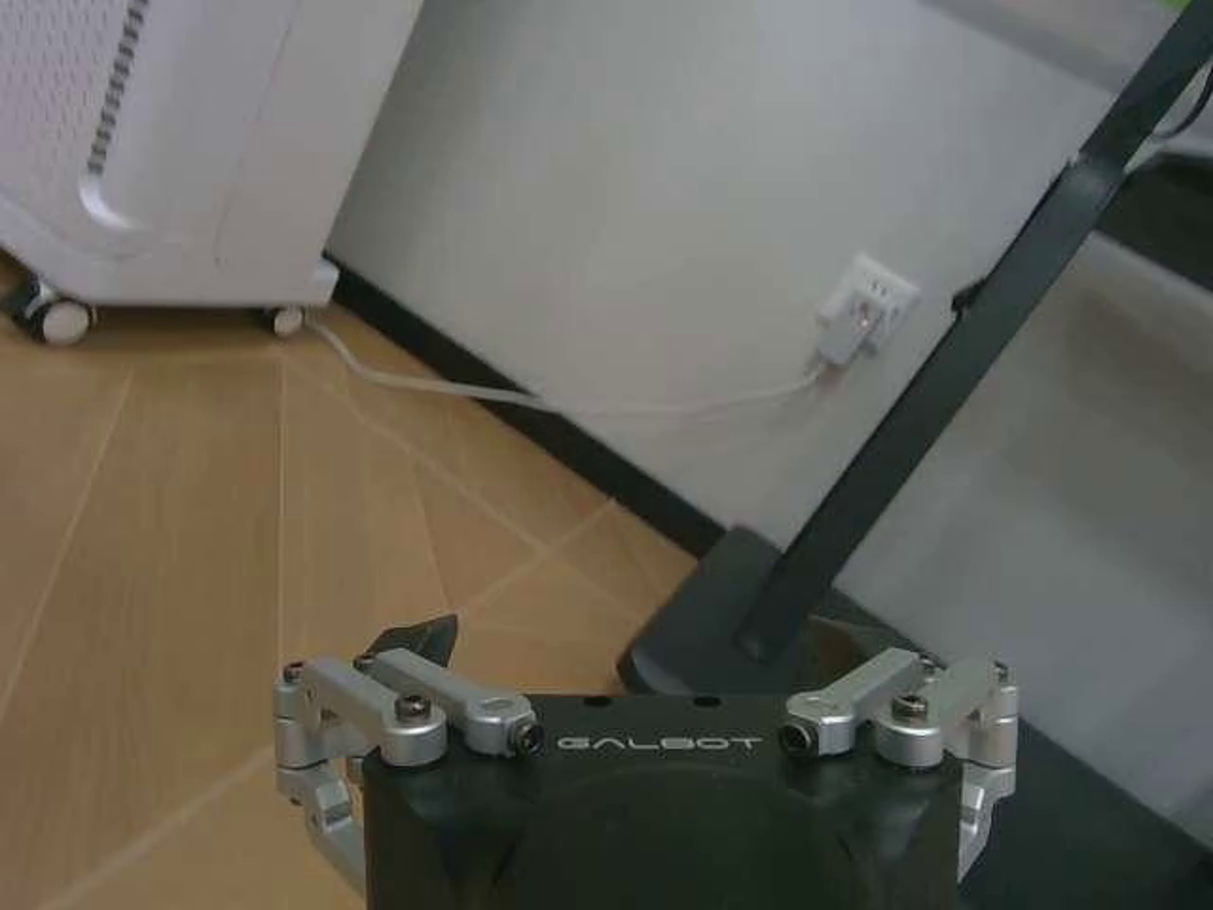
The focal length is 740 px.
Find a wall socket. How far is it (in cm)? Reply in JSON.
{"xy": [874, 298], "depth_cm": 84.2}
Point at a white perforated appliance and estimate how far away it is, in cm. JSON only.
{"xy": [182, 137], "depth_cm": 62.6}
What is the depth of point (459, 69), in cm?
98.5
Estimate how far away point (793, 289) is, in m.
0.890
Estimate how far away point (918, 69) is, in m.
0.803
